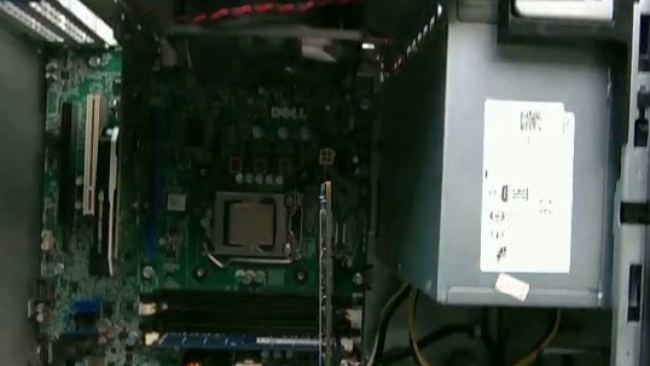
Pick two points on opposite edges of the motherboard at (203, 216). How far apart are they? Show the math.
True span ≈ 24.5 cm
Opposite edges: (43, 208), (370, 226)
Span in the image = √((370 − 43)² + (226 − 208)²) = 327 px
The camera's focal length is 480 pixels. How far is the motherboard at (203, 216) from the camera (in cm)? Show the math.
Distance from the camera = focal length × true span ÷ span in the image = 480 × 24.5 ÷ 327 = 36.0 cm
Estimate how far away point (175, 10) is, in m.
0.219
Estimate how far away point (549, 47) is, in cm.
22.0
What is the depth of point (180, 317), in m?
0.350
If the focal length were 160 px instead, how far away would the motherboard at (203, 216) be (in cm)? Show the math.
Distance from the camera = focal length × true span ÷ span in the image = 160 × 24.5 ÷ 327 = 12.0 cm
